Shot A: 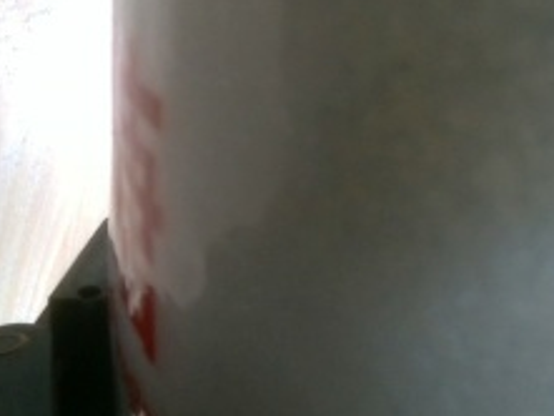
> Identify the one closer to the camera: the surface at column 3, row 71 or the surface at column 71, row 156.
the surface at column 3, row 71
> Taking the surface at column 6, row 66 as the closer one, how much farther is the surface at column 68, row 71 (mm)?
approximately 38 mm
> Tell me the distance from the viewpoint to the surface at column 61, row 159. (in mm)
approximately 251 mm
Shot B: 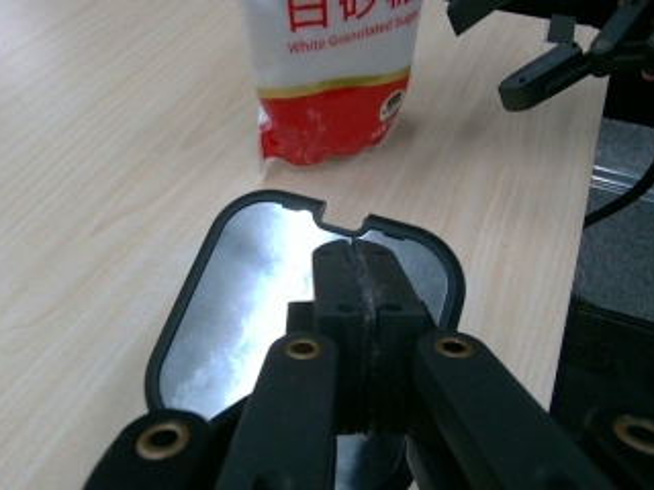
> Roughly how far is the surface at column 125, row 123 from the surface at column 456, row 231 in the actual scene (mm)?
approximately 239 mm
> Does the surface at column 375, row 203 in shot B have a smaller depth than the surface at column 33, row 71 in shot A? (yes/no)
no
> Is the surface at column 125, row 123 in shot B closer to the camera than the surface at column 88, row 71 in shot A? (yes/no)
no
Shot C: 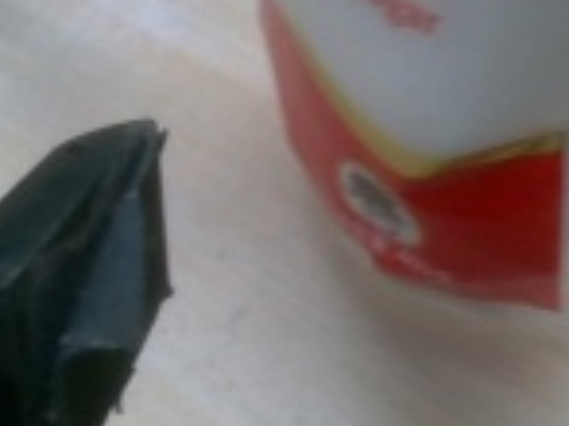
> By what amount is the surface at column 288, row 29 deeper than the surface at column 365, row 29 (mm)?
approximately 21 mm
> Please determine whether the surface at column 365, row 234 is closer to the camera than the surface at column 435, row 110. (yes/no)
no
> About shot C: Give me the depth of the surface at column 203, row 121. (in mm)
approximately 245 mm
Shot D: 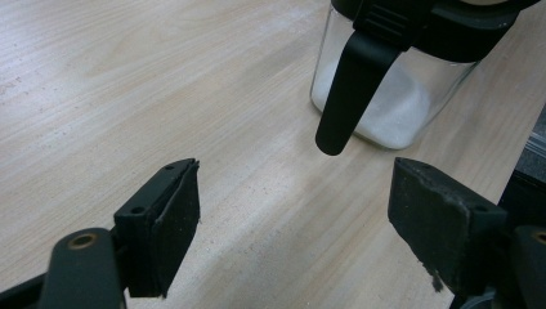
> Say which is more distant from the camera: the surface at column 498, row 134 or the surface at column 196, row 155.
the surface at column 498, row 134
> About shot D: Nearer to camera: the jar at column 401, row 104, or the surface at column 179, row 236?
the surface at column 179, row 236
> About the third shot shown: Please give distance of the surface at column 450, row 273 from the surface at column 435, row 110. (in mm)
approximately 48 mm
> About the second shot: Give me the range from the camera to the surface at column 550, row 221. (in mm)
approximately 264 mm
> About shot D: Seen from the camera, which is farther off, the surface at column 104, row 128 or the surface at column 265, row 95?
the surface at column 265, row 95
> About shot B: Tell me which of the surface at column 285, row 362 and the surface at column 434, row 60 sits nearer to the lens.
the surface at column 285, row 362
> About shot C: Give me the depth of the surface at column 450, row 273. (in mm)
approximately 174 mm
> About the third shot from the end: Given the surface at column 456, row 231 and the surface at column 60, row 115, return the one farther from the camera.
the surface at column 60, row 115
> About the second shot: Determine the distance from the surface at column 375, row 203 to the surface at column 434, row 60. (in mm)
approximately 162 mm
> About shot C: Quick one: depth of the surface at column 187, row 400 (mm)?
approximately 189 mm
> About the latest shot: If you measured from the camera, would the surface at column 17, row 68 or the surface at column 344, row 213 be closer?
the surface at column 344, row 213
